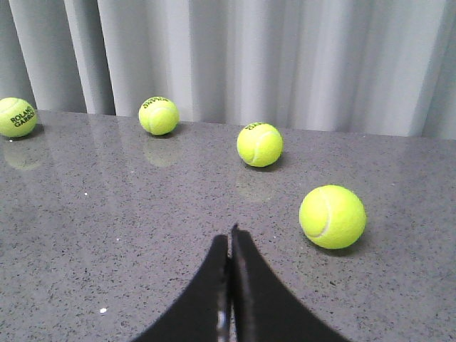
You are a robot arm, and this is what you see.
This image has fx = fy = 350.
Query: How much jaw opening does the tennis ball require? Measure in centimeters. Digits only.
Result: 6.8
